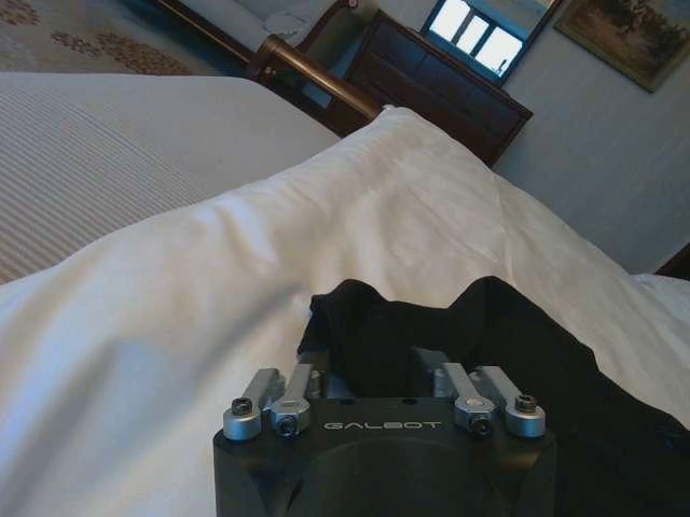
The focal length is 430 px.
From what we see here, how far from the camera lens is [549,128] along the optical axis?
3025 millimetres

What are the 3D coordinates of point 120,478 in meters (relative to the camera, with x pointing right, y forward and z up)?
(-0.081, 0.151, -0.077)

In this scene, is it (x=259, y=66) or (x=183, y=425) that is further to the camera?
(x=259, y=66)

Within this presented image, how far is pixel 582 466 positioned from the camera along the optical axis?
28.5 centimetres

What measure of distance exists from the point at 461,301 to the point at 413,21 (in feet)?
10.28

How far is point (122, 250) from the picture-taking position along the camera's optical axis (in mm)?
231

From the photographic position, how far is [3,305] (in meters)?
0.18

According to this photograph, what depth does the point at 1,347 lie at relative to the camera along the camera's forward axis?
0.16 metres

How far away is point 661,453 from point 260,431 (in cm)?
40.8

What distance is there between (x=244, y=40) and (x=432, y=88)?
1193 millimetres

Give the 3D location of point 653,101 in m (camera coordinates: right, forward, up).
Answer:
(2.039, 2.819, 1.084)

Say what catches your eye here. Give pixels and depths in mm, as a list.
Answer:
- black cloth (453,345): 285 mm

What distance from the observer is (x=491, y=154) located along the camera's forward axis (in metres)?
2.73

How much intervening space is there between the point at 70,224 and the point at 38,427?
1.229 feet

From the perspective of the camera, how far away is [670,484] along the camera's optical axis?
335 mm

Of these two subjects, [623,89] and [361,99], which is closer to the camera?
[361,99]

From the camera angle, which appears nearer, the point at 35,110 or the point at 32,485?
the point at 32,485

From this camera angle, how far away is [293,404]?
0.433 ft
